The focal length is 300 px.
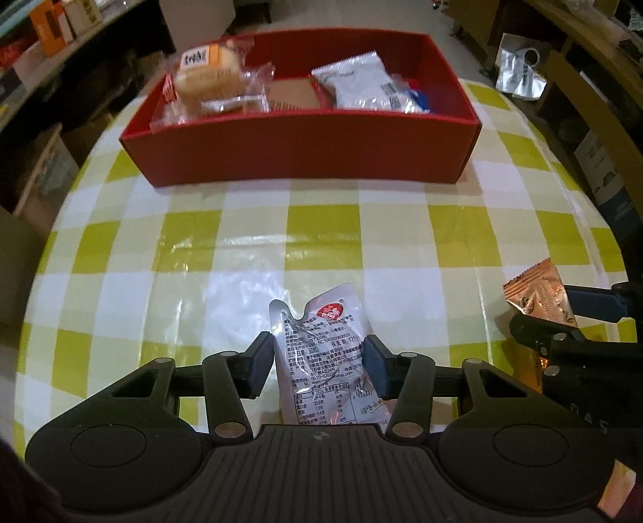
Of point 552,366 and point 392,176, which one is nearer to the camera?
point 552,366

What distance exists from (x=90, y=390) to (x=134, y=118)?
0.23 metres

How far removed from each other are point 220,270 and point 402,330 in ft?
0.44

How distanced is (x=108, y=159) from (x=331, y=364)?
0.35 metres

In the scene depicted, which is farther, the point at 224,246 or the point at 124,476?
the point at 224,246

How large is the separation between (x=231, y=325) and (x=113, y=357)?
10.6 centimetres

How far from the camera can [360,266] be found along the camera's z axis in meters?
0.21

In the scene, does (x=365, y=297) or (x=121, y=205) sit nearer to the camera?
(x=365, y=297)

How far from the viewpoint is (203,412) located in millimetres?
173

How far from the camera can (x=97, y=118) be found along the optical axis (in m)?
0.42

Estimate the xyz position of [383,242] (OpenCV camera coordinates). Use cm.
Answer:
(4.5, -2.2, 21.3)

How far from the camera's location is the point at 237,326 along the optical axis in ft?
0.64

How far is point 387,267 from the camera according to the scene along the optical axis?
0.20 meters

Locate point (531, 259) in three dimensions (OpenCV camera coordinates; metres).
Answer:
(0.169, -0.011, 0.200)

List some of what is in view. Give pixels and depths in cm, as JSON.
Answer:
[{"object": "glossy checked tablecloth", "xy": [249, 281], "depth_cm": 20.6}]

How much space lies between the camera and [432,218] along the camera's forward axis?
219 mm

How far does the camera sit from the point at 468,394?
74 millimetres

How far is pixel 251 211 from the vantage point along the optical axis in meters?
0.23
